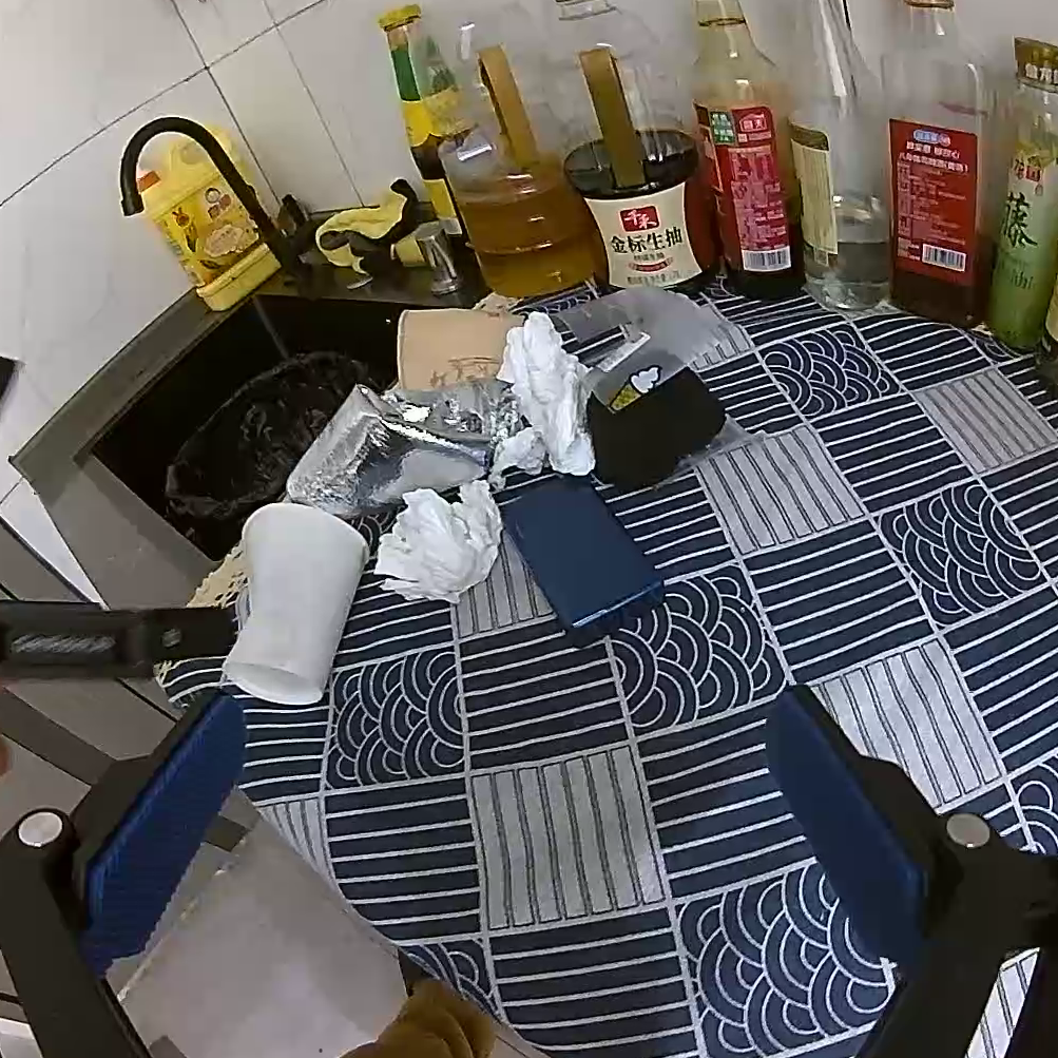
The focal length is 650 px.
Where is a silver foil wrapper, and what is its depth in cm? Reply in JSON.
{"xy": [382, 447], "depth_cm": 32.2}
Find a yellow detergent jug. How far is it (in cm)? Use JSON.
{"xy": [194, 209], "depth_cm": 68.9}
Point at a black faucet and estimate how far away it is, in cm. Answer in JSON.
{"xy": [276, 237], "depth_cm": 71.2}
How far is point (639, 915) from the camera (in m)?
0.21
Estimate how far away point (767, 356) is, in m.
0.39
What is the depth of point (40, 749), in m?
0.79
